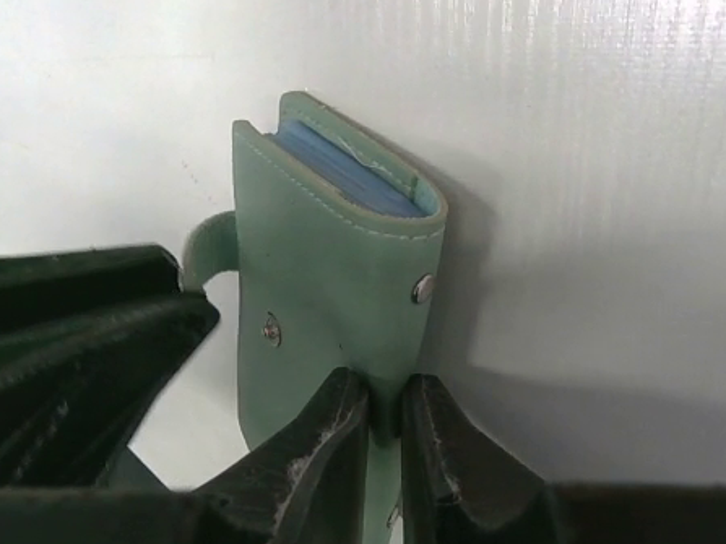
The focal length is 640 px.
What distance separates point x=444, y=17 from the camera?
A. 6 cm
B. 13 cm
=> B.
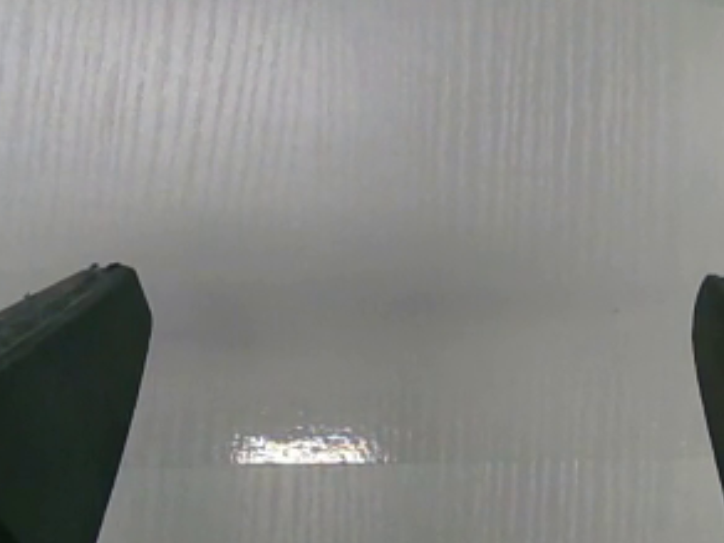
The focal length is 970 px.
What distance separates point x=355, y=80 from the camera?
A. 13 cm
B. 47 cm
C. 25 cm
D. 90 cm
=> C.
